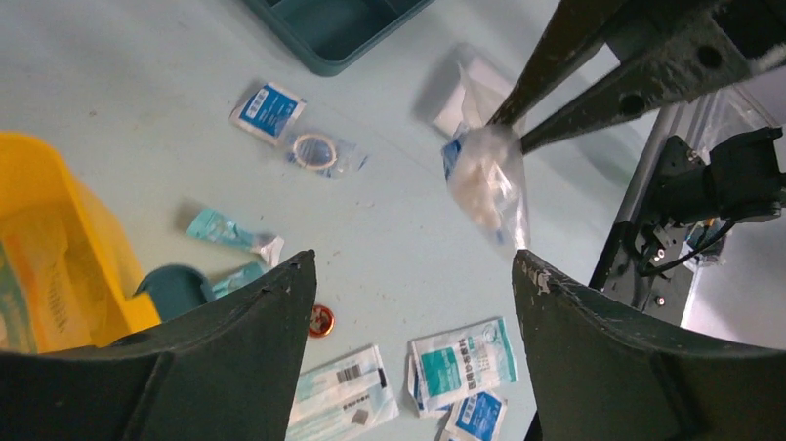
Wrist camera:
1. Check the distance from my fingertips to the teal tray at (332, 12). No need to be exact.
35 centimetres
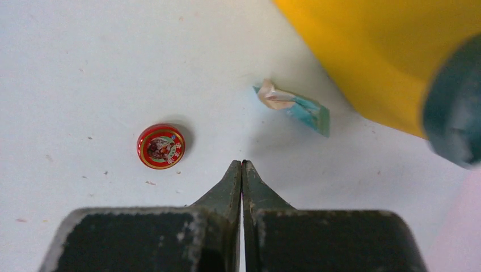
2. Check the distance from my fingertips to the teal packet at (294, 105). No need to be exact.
5 centimetres
